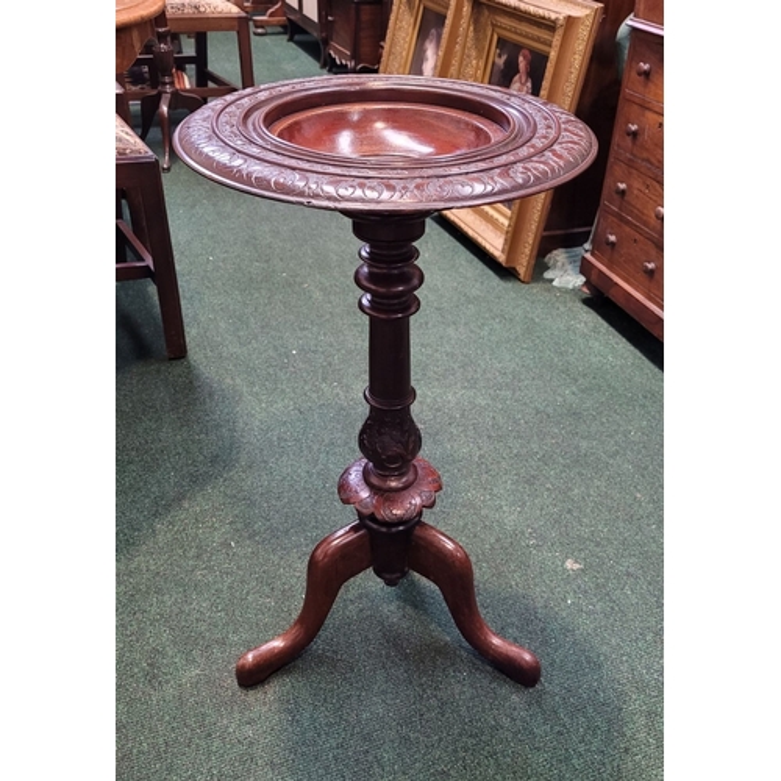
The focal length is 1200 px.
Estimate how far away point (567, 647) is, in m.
1.612
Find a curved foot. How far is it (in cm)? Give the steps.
Location: (464, 602)
Edges: (416, 527), (527, 684)
Apparent size = sqrt((527 - 416)^2 + (684 - 527)^2) = 192 px
Actual size ≈ 24.9 cm
Depth = focal length * actual size / apparent size = 1200 * 24.9 / 192 = 155.6 cm
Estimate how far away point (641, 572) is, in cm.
172.8
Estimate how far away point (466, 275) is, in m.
2.606
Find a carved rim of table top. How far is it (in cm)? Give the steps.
Location: (383, 181)
Edges: (174, 144), (595, 150)
Apparent size = sqrt((595 - 174)^2 + (150 - 144)^2) = 421 px
Actual size ≈ 43.4 cm
Depth = focal length * actual size / apparent size = 1200 * 43.4 / 421 = 123.7 cm
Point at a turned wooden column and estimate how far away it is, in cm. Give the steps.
Location: (389, 395)
Edges: (389, 214), (389, 583)
Apparent size = 583 - 214 = 369 px
Actual size ≈ 44.8 cm
Depth = focal length * actual size / apparent size = 1200 * 44.8 / 369 = 145.7 cm
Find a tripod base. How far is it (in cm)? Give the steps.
Location: (420, 561)
Edges: (239, 658), (530, 652)
Apparent size = sqrt((530 - 239)^2 + (658 - 652)^2) = 291 px
Actual size ≈ 37.5 cm
Depth = focal length * actual size / apparent size = 1200 * 37.5 / 291 = 154.6 cm
